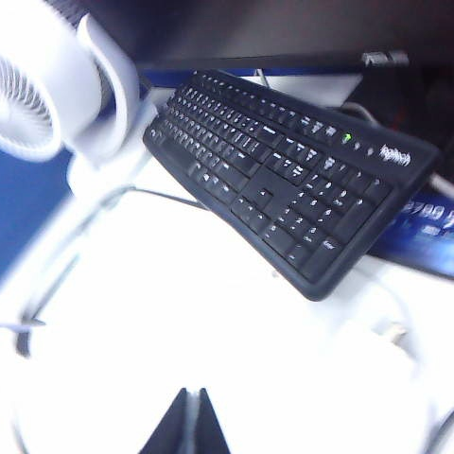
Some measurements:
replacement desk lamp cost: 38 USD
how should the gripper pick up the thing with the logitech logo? grip its edge, avoid pressing keys
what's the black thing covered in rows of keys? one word keyboard
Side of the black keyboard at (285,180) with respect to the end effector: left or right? Right
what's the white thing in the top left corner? looks like a small fan
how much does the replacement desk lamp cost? The replacement desk lamp costs 38 USD.
